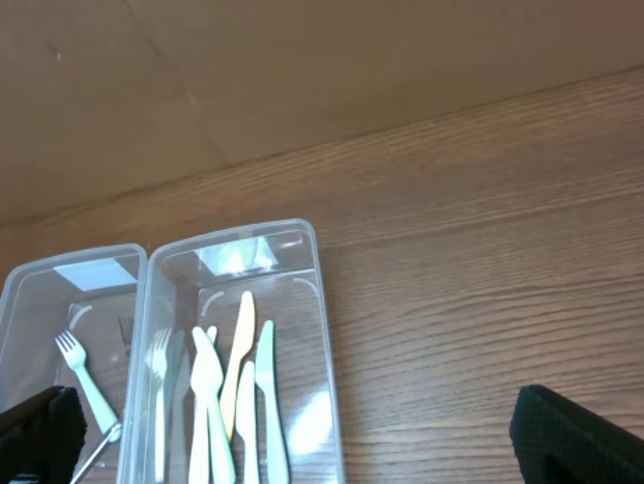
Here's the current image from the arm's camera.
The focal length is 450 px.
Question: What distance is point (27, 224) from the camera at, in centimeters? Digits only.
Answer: 68.8

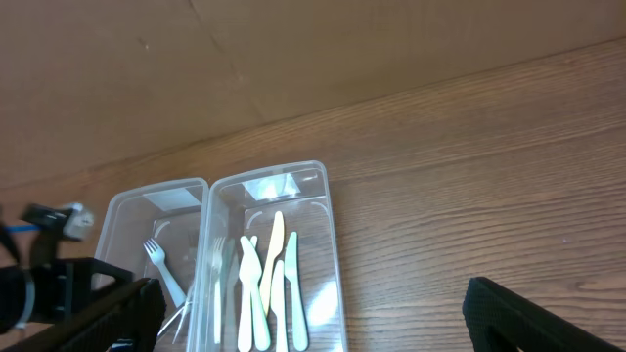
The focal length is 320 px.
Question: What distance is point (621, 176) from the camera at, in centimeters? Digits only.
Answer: 44.0

